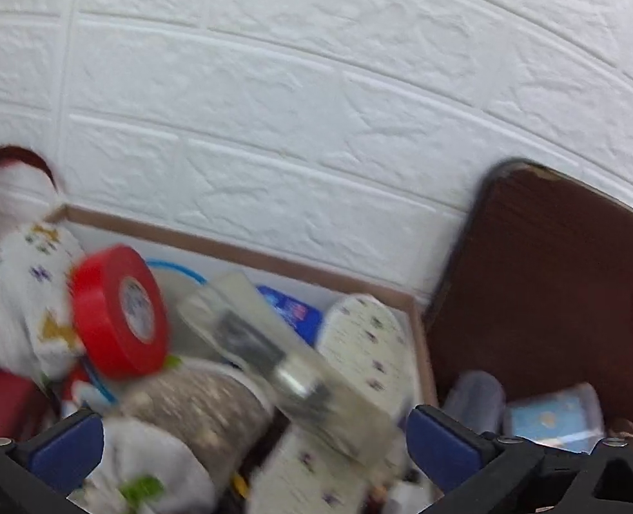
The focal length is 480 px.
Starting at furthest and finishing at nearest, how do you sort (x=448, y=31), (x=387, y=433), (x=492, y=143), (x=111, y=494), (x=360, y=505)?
(x=492, y=143), (x=448, y=31), (x=387, y=433), (x=360, y=505), (x=111, y=494)

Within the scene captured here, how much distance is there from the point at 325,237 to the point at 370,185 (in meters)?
0.054

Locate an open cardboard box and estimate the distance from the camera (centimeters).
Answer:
[414, 328], 35.5 centimeters

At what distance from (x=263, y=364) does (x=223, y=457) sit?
6.6cm

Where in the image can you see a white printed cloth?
(25, 299)

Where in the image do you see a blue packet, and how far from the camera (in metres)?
(292, 312), 0.308 metres

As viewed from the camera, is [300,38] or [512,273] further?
[512,273]

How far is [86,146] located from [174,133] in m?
0.075

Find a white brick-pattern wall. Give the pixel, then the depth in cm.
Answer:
[302,54], 30.2 cm

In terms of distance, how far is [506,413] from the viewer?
36.1 cm

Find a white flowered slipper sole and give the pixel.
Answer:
(367, 350)

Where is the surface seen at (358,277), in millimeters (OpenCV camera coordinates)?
(33, 16, 379)

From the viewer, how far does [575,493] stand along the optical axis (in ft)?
0.228

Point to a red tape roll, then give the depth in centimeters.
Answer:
[122, 312], 22.5 centimeters

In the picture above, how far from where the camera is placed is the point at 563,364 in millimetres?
381

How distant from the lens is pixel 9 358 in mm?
199

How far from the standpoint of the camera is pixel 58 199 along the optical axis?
0.358m

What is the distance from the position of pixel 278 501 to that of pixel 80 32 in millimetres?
336

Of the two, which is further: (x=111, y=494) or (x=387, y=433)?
(x=387, y=433)

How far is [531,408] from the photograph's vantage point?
35.0cm

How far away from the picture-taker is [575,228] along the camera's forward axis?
328 mm

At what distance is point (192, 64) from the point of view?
0.307 meters

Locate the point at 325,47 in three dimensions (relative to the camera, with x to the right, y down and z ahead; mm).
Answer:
(9, -140, 299)
